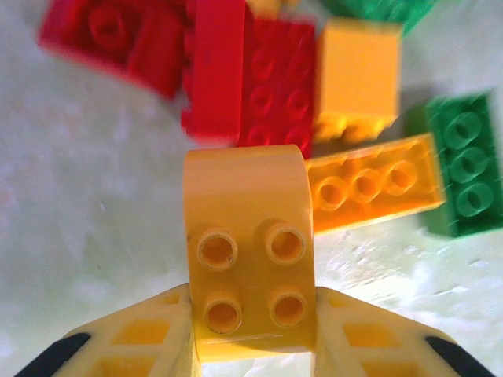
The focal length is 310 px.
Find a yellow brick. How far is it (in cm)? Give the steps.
Position in the image: (358, 51)
Opposite edges: (316, 79), (398, 82)
Size in pixels = sqrt((398 - 316)^2 + (82 - 79)^2) = 82 px
Physical size ≈ 3.3 cm
Distance from the camera = focal length * physical size / size in pixels = 310 * 3.3 / 82 = 12.5 cm
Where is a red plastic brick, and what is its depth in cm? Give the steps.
Position in the image: (215, 39)
Opposite edges: (187, 68), (242, 71)
Size in pixels = sqrt((242 - 187)^2 + (71 - 68)^2) = 55 px
Physical size ≈ 2.3 cm
Distance from the camera = focal length * physical size / size in pixels = 310 * 2.3 / 55 = 13.0 cm
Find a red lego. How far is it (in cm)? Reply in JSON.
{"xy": [280, 47], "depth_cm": 13.1}
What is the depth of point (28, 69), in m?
0.144
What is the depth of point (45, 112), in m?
0.145
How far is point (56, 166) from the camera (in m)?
0.145
